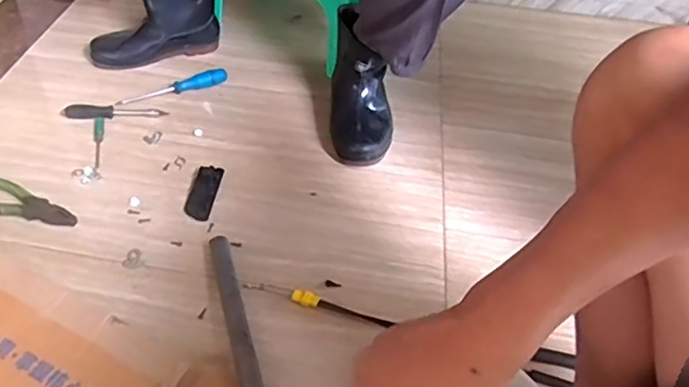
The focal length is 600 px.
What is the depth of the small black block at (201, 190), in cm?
90.8
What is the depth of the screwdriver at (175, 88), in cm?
110.6
